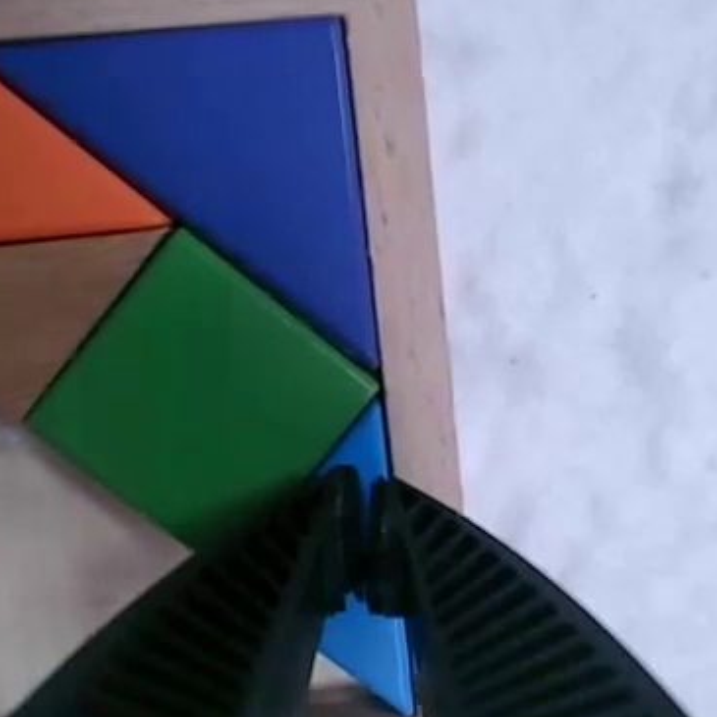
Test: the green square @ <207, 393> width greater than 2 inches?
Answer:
No.
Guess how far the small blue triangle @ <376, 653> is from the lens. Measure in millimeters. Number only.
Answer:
137
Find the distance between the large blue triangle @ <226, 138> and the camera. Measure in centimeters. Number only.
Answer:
12.5
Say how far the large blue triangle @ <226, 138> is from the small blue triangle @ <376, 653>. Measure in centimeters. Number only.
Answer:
8.0
